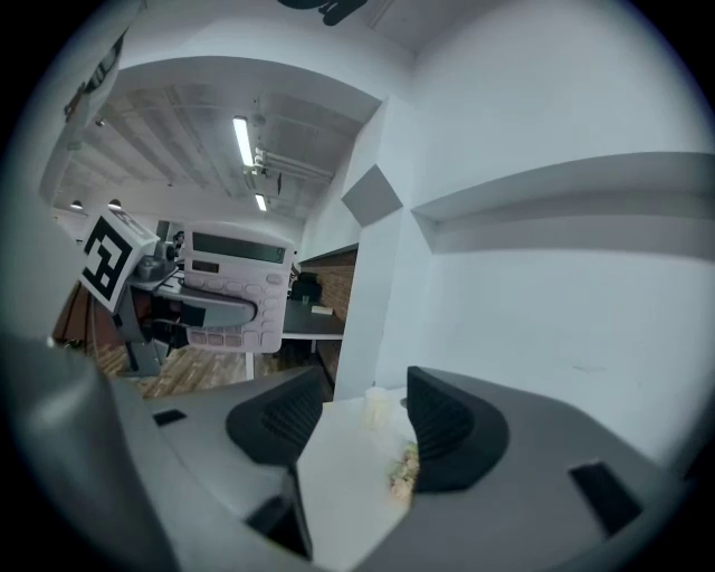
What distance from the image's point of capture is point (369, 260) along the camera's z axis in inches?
33.85

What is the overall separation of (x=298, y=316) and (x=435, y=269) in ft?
4.251

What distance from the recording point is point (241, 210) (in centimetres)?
402.9

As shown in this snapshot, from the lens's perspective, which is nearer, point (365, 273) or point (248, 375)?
point (365, 273)

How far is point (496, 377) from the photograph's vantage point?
0.387m

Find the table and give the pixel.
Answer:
[334, 492]

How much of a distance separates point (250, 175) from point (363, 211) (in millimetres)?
3373

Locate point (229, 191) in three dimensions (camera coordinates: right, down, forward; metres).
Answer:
(-3.706, -2.555, 3.561)

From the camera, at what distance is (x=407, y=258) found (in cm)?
66.1

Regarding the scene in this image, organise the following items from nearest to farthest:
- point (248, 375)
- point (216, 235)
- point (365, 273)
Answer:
point (216, 235) → point (365, 273) → point (248, 375)

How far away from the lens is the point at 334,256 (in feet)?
7.166

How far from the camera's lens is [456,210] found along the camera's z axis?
56.3 centimetres

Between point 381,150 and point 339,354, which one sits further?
point 339,354

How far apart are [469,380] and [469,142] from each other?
0.677 metres

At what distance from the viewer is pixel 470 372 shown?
0.466 m

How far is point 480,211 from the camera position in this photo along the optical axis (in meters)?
0.513

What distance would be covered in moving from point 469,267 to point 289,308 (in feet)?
5.673

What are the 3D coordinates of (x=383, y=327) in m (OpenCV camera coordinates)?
(0.082, 0.176, 0.646)
